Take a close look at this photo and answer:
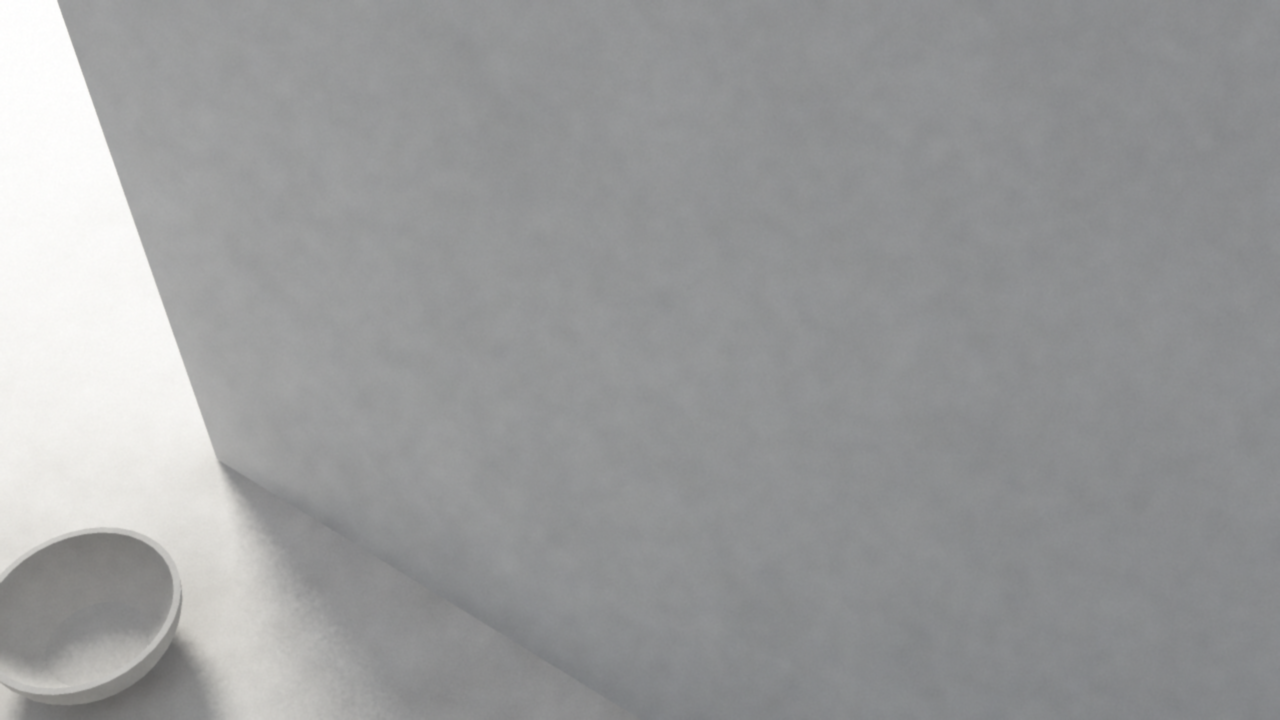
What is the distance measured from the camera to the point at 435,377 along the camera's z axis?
1.834 ft

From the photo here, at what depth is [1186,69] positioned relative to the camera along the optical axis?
299mm

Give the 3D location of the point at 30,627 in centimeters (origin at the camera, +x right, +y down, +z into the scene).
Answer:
(-26.7, 11.7, 66.3)

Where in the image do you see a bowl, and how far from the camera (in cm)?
(86,615), 67.4 cm

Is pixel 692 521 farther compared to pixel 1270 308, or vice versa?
pixel 692 521

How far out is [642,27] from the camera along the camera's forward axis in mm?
382

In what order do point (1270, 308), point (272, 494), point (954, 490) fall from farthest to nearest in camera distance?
point (272, 494)
point (954, 490)
point (1270, 308)

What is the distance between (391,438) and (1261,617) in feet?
1.14

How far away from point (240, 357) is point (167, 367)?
6.02 inches

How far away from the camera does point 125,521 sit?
715 mm

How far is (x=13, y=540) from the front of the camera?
2.327ft

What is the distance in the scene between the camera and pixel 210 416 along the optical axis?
2.337ft

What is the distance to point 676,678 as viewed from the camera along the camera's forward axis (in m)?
0.59

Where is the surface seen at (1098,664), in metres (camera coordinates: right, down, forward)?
(0.130, 0.086, 0.431)

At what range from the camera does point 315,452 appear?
66.6 cm

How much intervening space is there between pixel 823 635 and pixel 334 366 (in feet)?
0.74

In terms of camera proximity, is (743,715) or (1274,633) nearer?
(1274,633)
